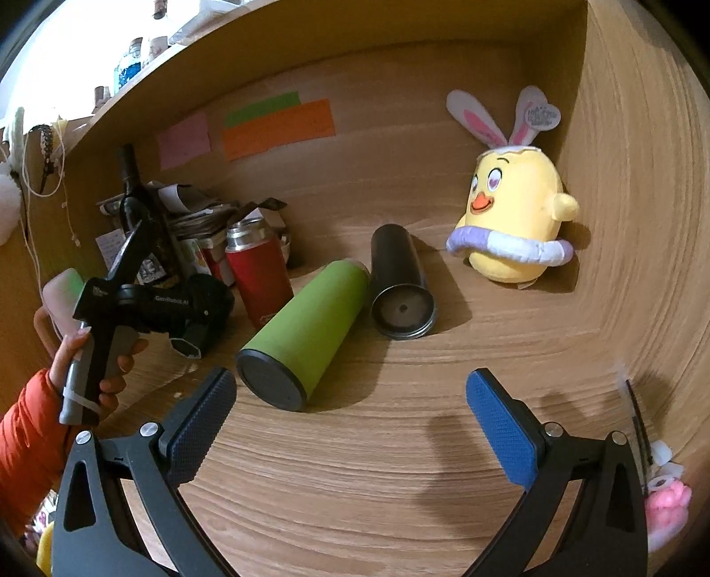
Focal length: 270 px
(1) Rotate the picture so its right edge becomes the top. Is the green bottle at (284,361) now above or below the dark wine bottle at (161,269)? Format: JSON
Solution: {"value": "above"}
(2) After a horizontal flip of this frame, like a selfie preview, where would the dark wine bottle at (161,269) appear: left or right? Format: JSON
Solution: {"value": "right"}
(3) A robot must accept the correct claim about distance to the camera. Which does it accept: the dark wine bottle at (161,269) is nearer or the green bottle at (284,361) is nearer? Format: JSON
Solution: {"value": "the green bottle is nearer"}
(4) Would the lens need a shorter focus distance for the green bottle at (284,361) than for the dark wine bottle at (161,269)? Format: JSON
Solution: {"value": "yes"}
